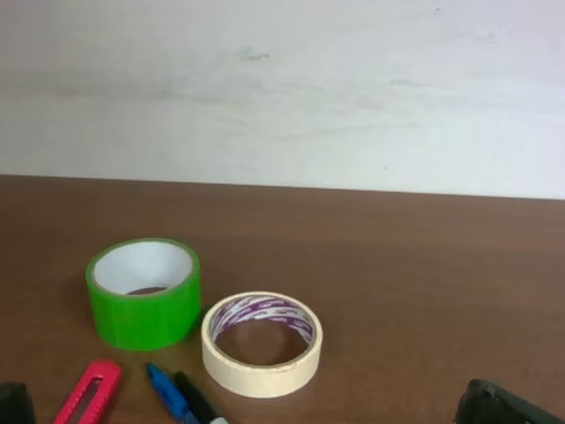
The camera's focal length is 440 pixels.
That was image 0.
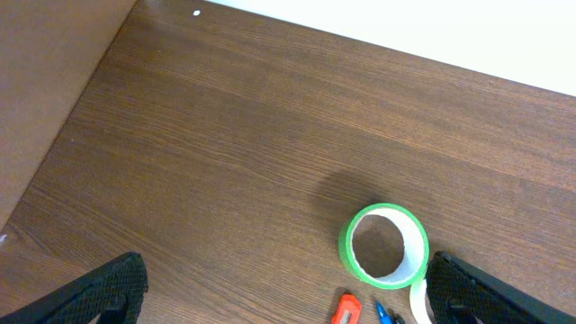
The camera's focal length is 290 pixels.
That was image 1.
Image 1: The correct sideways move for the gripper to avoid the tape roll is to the left.
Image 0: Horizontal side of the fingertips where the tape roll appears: left
